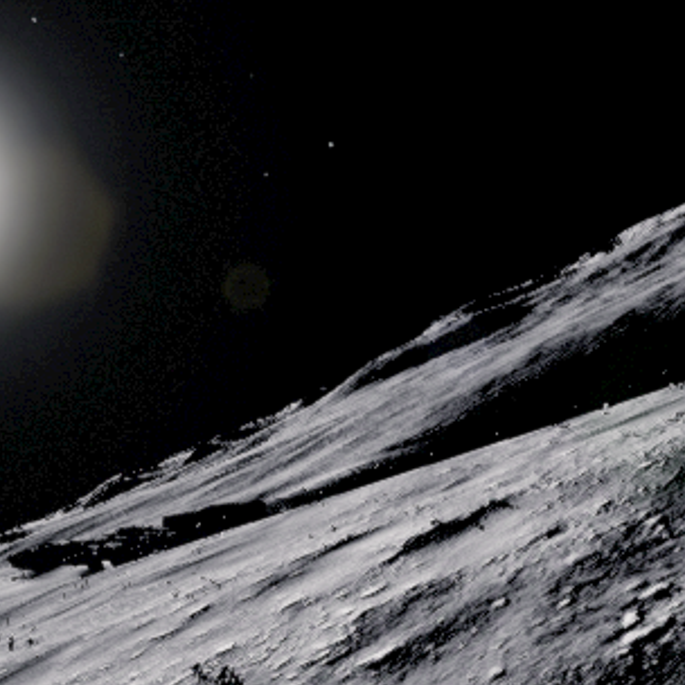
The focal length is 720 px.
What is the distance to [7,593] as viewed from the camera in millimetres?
16692

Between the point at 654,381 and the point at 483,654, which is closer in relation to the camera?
the point at 483,654

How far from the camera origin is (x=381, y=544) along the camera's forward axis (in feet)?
11.7

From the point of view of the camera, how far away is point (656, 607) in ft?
5.52

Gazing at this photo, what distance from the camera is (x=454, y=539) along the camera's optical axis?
10.0ft

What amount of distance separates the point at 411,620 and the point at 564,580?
0.51 m

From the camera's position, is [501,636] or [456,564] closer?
[501,636]

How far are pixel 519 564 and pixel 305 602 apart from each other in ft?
3.55

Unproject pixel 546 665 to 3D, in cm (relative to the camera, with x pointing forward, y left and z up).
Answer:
(164, -45, -72)

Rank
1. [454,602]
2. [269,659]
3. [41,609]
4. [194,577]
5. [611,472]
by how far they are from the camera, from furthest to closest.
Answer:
[41,609] > [194,577] > [611,472] > [269,659] > [454,602]

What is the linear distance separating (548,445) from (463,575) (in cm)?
329

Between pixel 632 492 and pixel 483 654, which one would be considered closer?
pixel 483 654

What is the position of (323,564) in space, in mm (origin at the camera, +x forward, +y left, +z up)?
(3681, 97, -1123)

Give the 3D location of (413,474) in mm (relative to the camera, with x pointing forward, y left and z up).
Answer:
(7265, -709, -1325)

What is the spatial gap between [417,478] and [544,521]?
13.4 ft

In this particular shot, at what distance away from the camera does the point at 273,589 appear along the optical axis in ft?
11.9

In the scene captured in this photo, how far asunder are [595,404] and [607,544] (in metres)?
80.7

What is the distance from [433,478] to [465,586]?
3992 millimetres

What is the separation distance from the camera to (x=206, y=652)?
3.00 metres

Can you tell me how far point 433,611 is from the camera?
7.57 ft

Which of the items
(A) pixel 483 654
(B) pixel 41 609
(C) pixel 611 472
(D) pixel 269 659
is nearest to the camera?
(A) pixel 483 654

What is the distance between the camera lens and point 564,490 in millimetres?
3072

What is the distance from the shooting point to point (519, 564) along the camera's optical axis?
7.86 ft
